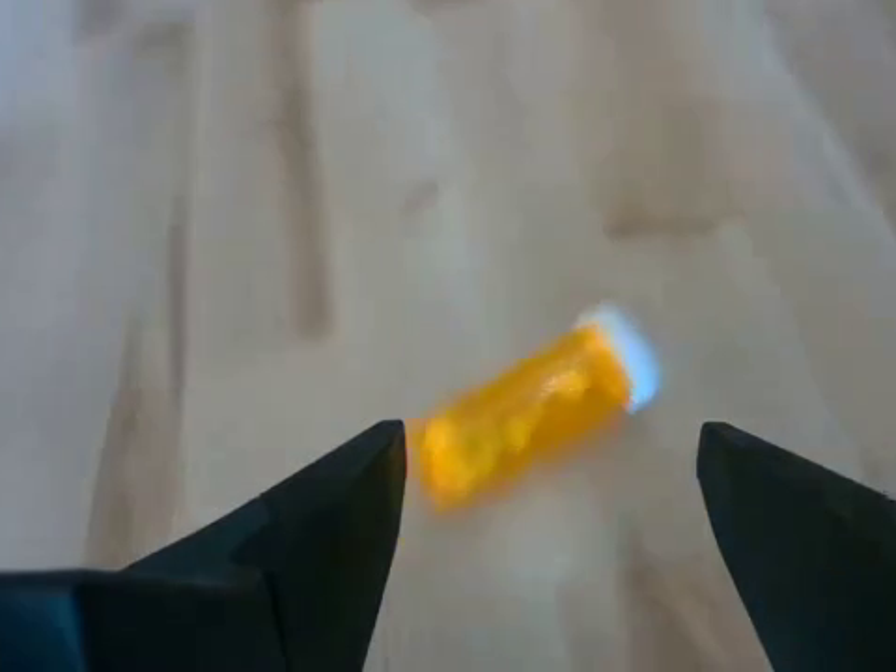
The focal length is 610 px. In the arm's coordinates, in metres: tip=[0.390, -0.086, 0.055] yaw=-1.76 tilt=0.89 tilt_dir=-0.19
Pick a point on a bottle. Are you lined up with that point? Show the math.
Bottle: at (518, 420)
Where the gripper would land if lowered straight down: (540, 515)
Gap right in the image ≈ -0.006 m
Gap up in the image ≈ 0.019 m
Image right, in the arm's axes = (cos(yaw), sin(yaw)) = (cos(-1.76), sin(-1.76)) = (-0.188, -0.982)
Image up, in the arm's axes = (-sin(yaw), cos(yaw)) = (0.982, -0.188)
Move = gap right × image right + gap up × image up = -0.006 × (-0.188, -0.982) + 0.019 × (0.982, -0.188) = (0.020, 0.002) m
Goal = tip + move = (0.390, -0.086) + (0.020, 0.002) = (0.410, -0.084) m
Distance to move = √(0.020² + 0.002²) = 0.02010 m
Lined up (within 0.02 m)? 0.02010 ≥ 0.02, so no
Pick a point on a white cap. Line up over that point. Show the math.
White cap: at (603, 316)
Where the gripper would land if lowered straight down: (540, 515)
Gap right in the image ≈ 0.020 m
Gap up in the image ≈ 0.057 m
Image right, in the arm's axes = (cos(yaw), sin(yaw)) = (cos(-1.76), sin(-1.76)) = (-0.188, -0.982)
Image up, in the arm's axes = (-sin(yaw), cos(yaw)) = (0.982, -0.188)
Move = gap right × image right + gap up × image up = 0.020 × (-0.188, -0.982) + 0.057 × (0.982, -0.188) = (0.052, -0.030) m
Goal = tip + move = (0.390, -0.086) + (0.052, -0.030) = (0.442, -0.116) m
Distance to move = √(0.052² + (-0.030)²) = 0.060 m
Lined up to begin with (within 0.02 m)? 0.060 ≥ 0.02, so no
